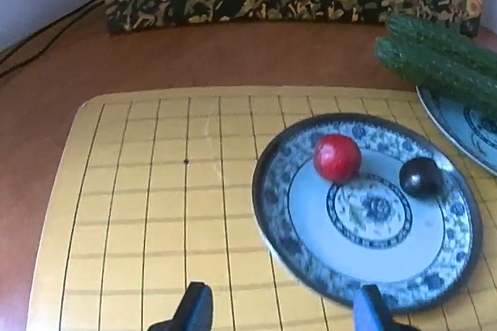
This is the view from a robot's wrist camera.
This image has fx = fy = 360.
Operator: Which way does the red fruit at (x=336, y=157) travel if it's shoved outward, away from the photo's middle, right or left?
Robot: Right
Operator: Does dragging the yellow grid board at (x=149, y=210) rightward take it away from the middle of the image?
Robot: No
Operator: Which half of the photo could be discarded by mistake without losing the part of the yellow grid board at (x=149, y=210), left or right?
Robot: Right
